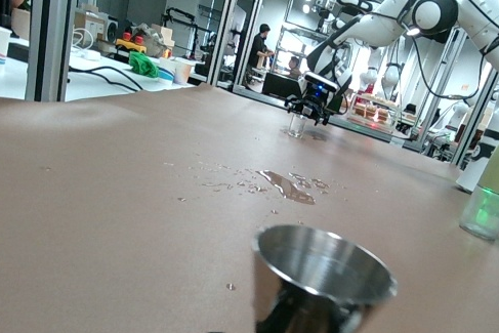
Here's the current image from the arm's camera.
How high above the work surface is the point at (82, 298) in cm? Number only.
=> 0.0
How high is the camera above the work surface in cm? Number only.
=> 16.9
